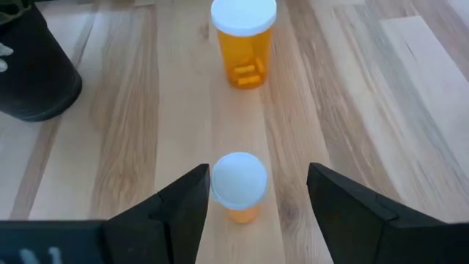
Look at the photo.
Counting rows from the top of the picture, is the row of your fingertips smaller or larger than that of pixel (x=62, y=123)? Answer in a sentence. The row number is larger for the fingertips.
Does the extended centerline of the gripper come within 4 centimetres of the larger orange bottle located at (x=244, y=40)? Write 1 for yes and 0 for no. 0
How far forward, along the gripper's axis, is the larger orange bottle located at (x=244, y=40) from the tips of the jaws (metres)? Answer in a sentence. Measured along the approach axis, the fingertips are short of the larger orange bottle located at (x=244, y=40) by 0.081 metres.
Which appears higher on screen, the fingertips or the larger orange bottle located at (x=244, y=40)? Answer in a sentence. The larger orange bottle located at (x=244, y=40) is higher in the photo.
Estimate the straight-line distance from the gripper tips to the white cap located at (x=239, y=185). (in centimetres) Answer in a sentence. The Euclidean distance from the gripper fingertips to the white cap located at (x=239, y=185) is 1.1 centimetres.
